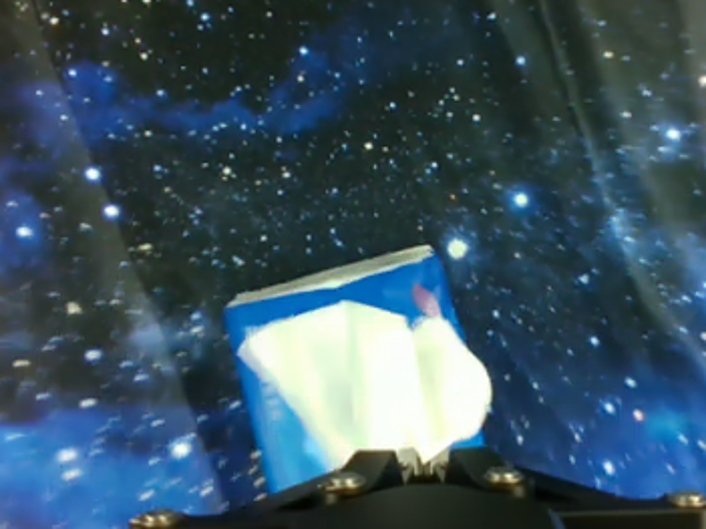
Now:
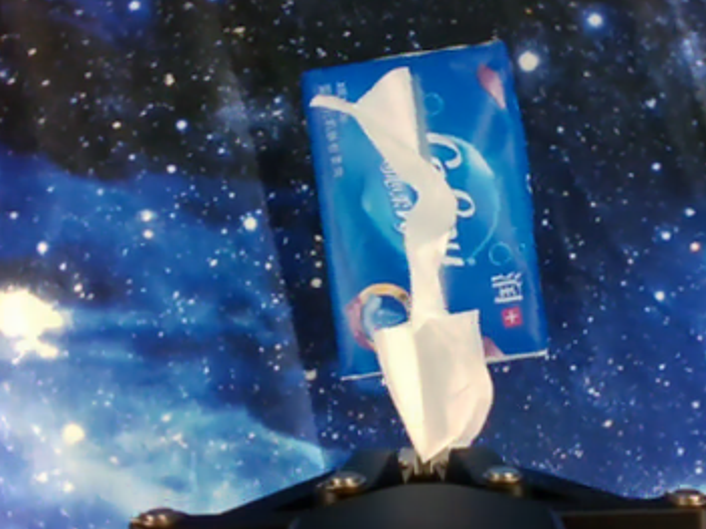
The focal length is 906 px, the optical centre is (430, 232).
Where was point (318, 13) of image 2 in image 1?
[230, 219]
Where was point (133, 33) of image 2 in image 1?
[27, 261]
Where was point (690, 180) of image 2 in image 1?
[629, 351]
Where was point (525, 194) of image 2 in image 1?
hidden
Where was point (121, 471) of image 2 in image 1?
out of view
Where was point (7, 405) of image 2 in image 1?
out of view
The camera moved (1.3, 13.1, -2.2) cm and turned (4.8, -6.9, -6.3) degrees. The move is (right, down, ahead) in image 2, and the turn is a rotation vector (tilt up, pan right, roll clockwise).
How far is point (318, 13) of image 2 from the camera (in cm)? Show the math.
Match in image 1: (230, 219)
Lens distortion: small
With the camera's turn undone = (230, 219) rotated by (-4.8, 6.9, 6.3) degrees = (340, 279)
Parallax in y = 279 - 13 = 266 px
Pixels from centre = 279 - 232 = 47 px
Depth = (focal length * move down - pixels from centre * move ahead) / parallax = (906 * 13.1 - 47 * (-2.2)) / 266 = (11868.6 - (-103.4)) / 266 = 11972 / 266 = 45.0 cm
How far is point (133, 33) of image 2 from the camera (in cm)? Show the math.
Match in image 1: (27, 261)
Lens distortion: small
With the camera's turn undone = (27, 261) rotated by (-4.8, 6.9, 6.3) degrees = (145, 297)
Parallax in y = 297 - 33 = 264 px
Pixels from centre = 297 - 232 = 65 px
Depth = (focal length * move down - pixels from centre * move ahead) / parallax = (906 * 13.1 - 65 * (-2.2)) / 264 = (11868.6 - (-143)) / 264 = 12011.6 / 264 = 45.5 cm
